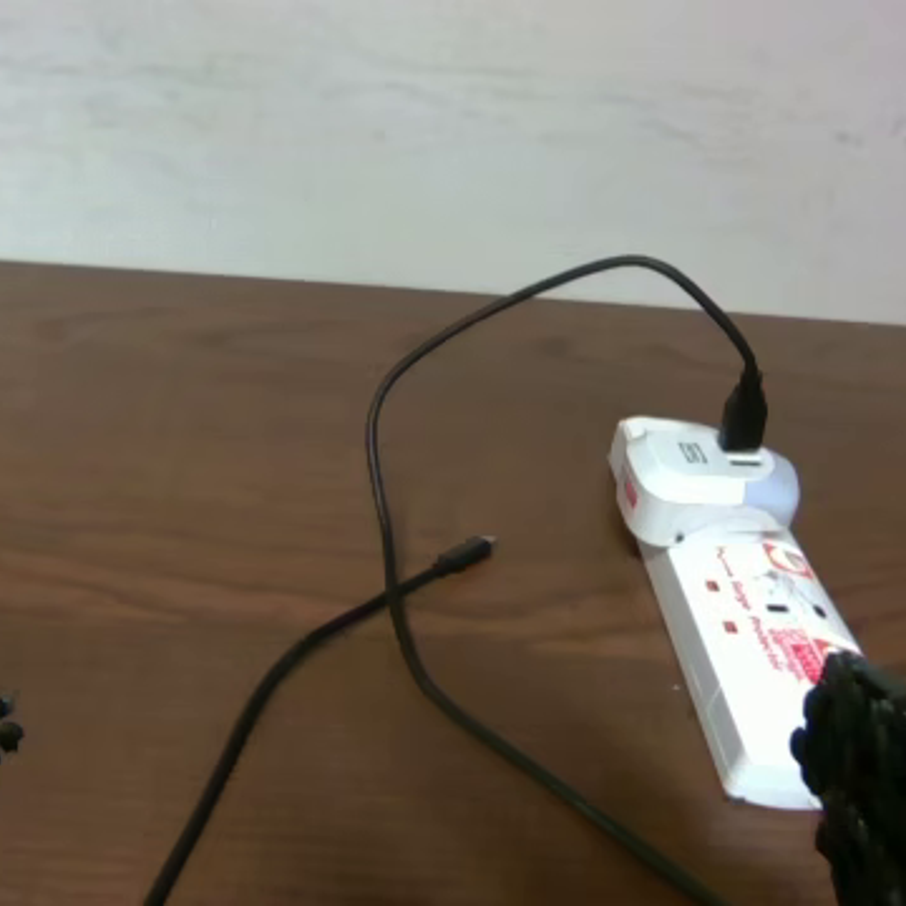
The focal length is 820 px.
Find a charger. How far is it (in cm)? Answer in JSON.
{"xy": [705, 499], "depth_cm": 35.3}
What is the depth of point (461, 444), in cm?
45.2
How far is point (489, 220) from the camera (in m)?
0.584
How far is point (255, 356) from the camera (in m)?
0.521
